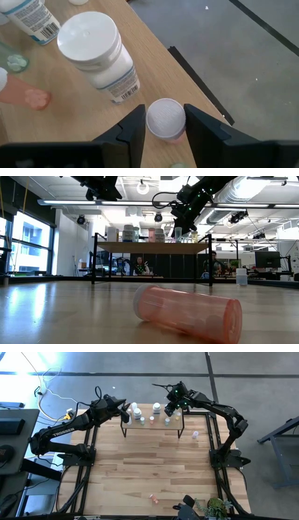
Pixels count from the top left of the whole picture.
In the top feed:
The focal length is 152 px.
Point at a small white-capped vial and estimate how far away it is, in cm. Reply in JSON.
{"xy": [165, 118], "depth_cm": 9.3}
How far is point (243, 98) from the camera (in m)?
1.144
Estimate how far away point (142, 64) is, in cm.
18.3
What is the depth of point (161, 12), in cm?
146.4
